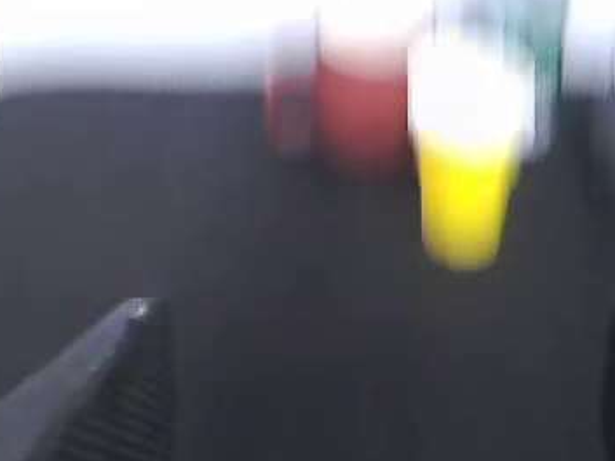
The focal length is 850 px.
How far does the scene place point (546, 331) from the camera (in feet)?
1.514

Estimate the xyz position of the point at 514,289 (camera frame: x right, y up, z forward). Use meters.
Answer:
(0.118, -0.034, 0.488)

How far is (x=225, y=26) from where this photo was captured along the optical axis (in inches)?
25.68

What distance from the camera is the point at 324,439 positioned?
1.359ft

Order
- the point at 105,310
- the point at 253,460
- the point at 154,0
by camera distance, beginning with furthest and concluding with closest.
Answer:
1. the point at 154,0
2. the point at 105,310
3. the point at 253,460

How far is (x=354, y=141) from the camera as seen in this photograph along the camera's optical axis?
1.830ft

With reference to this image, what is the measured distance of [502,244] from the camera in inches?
20.49

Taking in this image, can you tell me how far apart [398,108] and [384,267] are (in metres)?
0.110

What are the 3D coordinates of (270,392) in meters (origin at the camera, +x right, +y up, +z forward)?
(-0.017, -0.079, 0.437)

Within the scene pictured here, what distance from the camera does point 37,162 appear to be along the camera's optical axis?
61.2 centimetres

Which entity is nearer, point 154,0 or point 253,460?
point 253,460

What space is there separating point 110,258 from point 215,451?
0.159 metres

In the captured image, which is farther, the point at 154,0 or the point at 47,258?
the point at 154,0

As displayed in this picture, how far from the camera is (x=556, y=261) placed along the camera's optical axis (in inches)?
19.90

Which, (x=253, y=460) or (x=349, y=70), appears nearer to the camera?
(x=253, y=460)

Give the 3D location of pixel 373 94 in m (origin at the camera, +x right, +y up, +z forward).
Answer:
(0.042, 0.087, 0.543)

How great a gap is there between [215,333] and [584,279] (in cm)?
21.1

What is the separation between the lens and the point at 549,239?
1.717ft

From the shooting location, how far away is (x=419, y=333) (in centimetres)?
46.5

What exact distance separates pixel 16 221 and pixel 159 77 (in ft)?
0.592

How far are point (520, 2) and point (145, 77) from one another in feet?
0.998

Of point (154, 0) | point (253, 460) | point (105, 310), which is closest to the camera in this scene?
point (253, 460)
